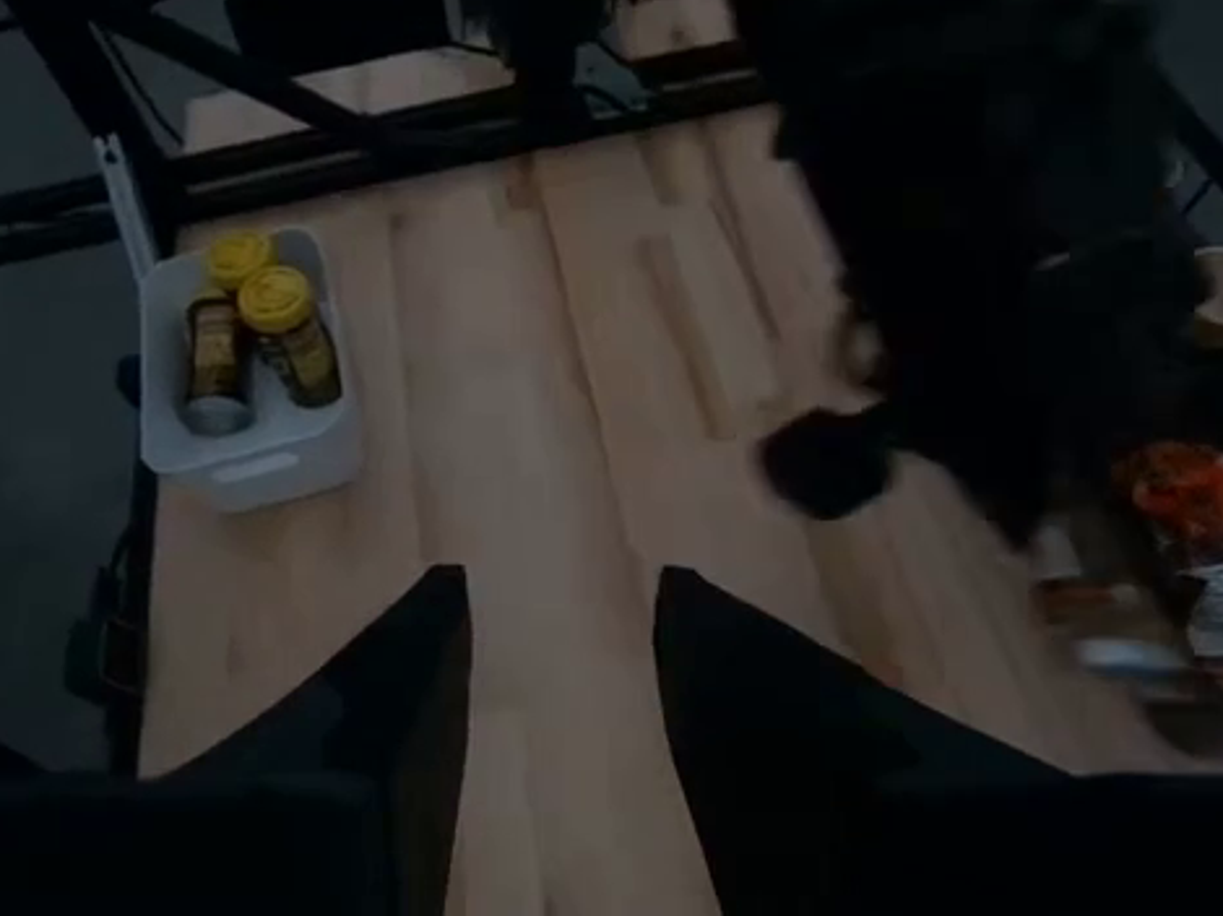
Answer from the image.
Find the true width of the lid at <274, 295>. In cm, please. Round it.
5

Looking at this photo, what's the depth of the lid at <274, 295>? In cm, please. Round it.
57

